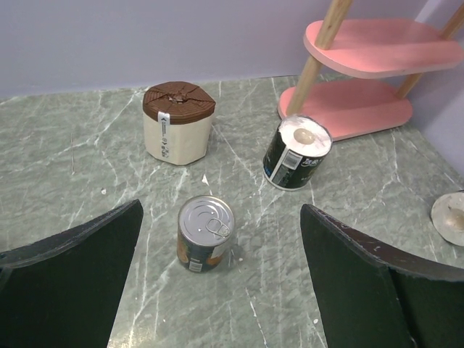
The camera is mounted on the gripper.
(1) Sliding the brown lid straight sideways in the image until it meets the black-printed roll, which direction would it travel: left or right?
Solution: Right
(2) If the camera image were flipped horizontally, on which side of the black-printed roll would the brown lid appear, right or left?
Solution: Right
